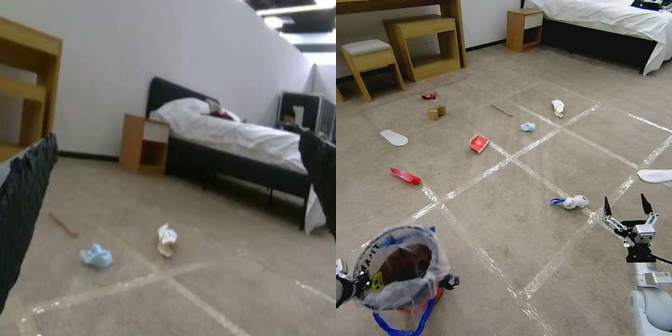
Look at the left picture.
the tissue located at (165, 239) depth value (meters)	1.337
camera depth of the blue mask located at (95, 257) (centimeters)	107.0
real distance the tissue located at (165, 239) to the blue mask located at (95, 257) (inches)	14.7
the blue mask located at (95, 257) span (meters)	0.117
